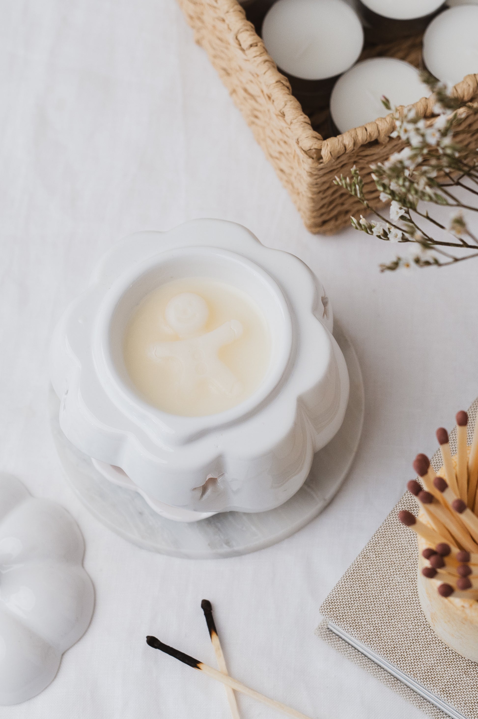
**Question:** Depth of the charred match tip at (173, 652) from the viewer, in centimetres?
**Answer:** It's roughly 40.5 cm from the lens.

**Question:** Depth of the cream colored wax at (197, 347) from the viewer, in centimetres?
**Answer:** It's roughly 37.8 cm from the lens.

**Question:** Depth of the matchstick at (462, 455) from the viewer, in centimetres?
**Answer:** It's roughly 32.5 cm from the lens.

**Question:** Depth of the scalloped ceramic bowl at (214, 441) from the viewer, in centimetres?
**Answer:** It's roughly 36.2 cm from the lens.

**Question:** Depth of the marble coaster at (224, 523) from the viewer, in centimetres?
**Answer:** It's roughly 41.9 cm from the lens.

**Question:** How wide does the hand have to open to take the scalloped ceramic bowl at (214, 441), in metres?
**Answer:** I'd estimate 0.104 m.

